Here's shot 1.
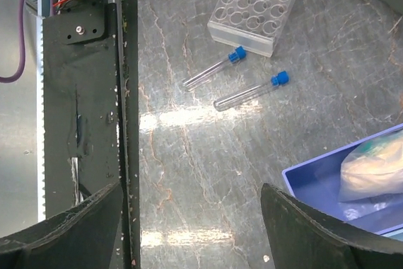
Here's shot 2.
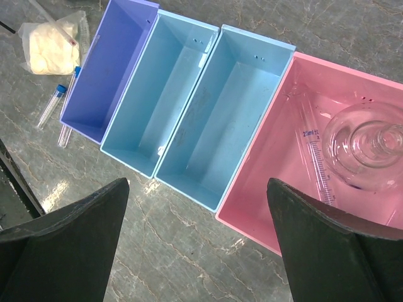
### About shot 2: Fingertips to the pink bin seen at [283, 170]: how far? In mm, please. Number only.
161

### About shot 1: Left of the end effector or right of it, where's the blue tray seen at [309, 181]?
right

